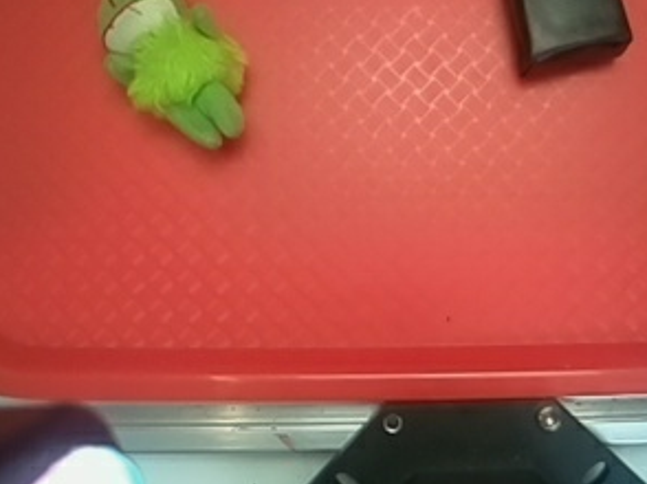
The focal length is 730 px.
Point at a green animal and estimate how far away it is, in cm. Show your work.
Position in the image: (177, 64)
Opposite edges: (131, 99), (217, 26)
Apparent size = √((217 - 131)² + (99 - 26)²) = 113 px
Real size ≈ 4.1 cm
Depth = focal length · real size / apparent size = 730 · 4.1 / 113 = 26.5 cm
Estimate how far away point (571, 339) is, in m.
0.292
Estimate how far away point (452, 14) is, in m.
0.301
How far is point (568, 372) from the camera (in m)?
0.278
